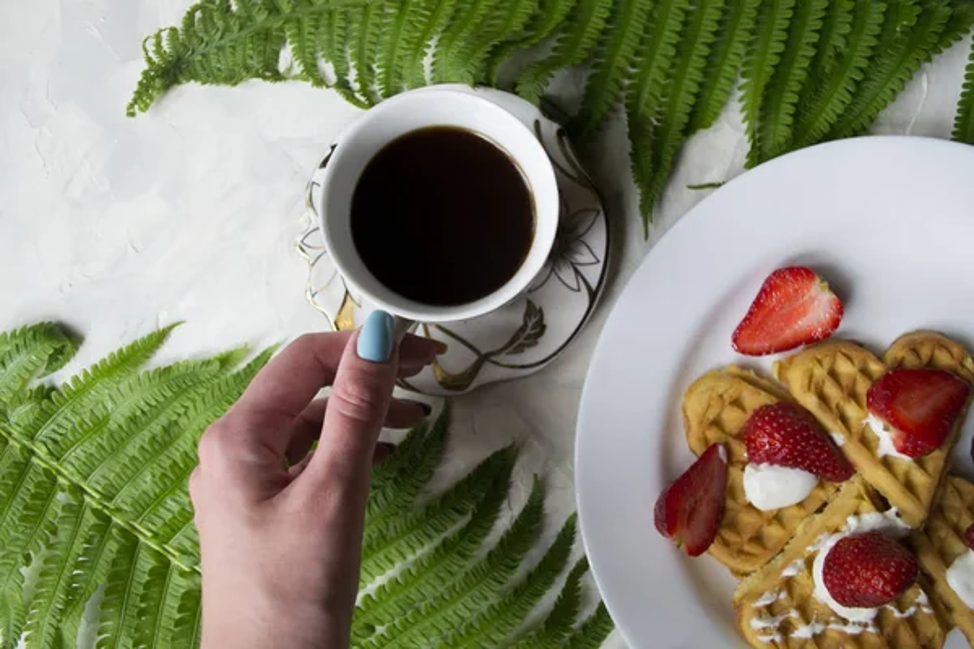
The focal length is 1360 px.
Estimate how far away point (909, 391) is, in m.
0.48
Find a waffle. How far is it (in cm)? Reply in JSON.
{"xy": [724, 425], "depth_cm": 50.1}
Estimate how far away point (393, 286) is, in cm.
50.4
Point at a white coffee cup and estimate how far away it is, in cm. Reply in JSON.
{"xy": [408, 122], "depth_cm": 49.6}
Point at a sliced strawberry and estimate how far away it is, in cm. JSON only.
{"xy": [695, 503], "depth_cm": 49.2}
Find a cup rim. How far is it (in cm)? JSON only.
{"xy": [538, 192], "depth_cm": 49.2}
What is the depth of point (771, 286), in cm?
49.3
